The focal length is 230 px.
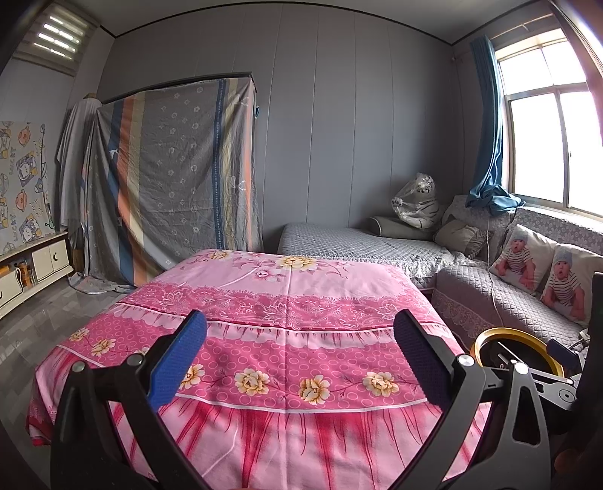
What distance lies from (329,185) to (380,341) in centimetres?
183.5

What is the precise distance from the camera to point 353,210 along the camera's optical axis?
211.7cm

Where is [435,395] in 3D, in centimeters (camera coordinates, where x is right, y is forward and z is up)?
(5.0, 6.2, -5.6)

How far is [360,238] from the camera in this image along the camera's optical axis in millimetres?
1728

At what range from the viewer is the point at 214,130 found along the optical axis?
1.367m

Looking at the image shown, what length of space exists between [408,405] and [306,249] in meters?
1.105

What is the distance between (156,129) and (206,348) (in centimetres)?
169.7

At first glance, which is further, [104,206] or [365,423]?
[104,206]

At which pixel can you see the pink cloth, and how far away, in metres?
[286,332], 0.387 metres

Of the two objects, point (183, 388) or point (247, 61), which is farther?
point (247, 61)

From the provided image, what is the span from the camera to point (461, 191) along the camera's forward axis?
2094 mm

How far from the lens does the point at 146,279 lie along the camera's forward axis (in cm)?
153.4

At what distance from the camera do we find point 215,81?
4.144 ft

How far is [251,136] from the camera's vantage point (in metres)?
1.490

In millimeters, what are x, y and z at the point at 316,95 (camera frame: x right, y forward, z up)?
(134, 1818, 1377)

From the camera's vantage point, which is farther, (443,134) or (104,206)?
(443,134)

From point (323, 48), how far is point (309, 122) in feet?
2.879

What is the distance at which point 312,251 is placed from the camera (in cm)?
126.6
